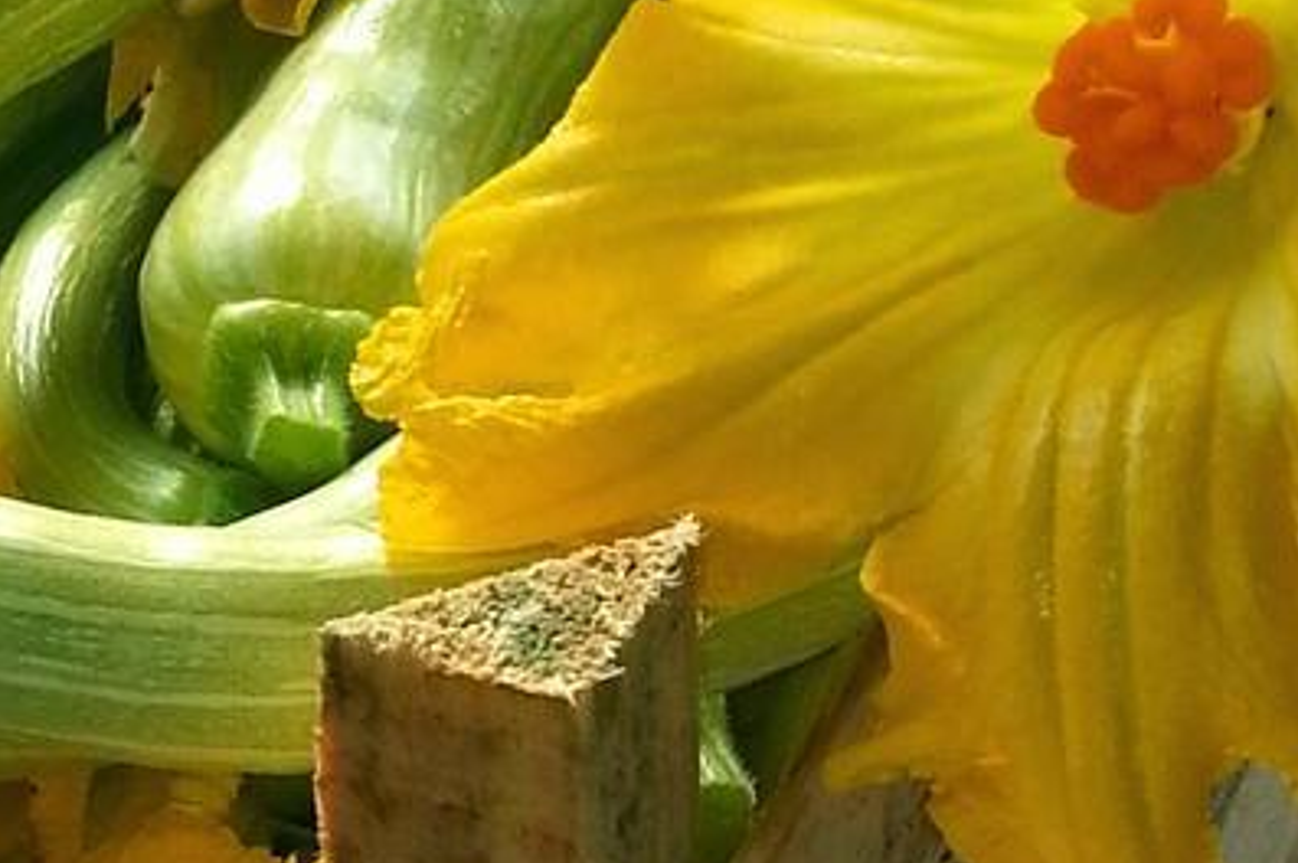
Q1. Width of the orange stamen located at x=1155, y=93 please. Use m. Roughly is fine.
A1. About 0.02 meters

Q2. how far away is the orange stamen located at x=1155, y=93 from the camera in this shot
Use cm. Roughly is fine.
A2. About 66 centimeters

